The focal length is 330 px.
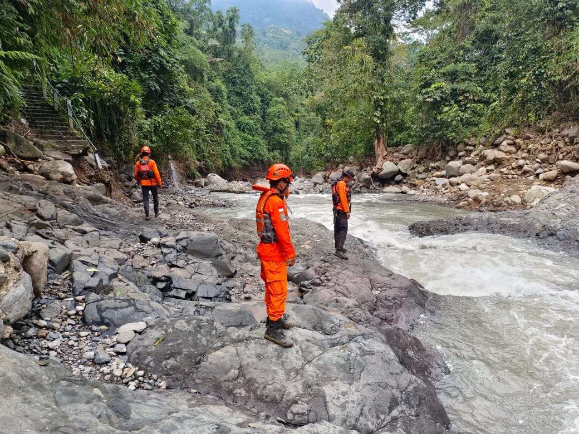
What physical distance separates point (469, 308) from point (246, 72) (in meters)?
37.7

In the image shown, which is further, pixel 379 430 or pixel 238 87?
pixel 238 87

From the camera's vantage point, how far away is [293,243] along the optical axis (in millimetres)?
7734

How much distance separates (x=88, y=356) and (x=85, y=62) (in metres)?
8.66

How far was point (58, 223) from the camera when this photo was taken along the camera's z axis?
5.59 m

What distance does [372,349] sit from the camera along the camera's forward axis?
3.39 metres

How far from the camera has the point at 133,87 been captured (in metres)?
11.0

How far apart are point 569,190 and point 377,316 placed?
8.78 m

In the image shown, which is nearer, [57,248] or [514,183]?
[57,248]

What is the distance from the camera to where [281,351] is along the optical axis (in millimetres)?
3174

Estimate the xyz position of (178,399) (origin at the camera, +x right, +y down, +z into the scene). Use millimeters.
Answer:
(-842, 1386, 2496)

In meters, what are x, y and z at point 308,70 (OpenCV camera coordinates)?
(1.30, -10.18, 22.95)

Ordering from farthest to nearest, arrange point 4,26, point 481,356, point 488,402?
point 4,26
point 481,356
point 488,402

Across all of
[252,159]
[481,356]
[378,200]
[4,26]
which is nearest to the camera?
[481,356]

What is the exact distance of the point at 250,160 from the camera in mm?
32125

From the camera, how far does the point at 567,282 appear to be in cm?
587

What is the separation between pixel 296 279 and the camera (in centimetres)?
585

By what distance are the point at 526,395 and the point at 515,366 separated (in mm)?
469

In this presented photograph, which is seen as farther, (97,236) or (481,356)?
(97,236)

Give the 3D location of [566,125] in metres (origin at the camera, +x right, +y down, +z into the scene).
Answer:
(10.84, -3.58, 12.89)

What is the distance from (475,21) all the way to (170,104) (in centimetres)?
1754

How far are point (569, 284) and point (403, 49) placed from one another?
20.9m

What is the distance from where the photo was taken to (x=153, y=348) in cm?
299
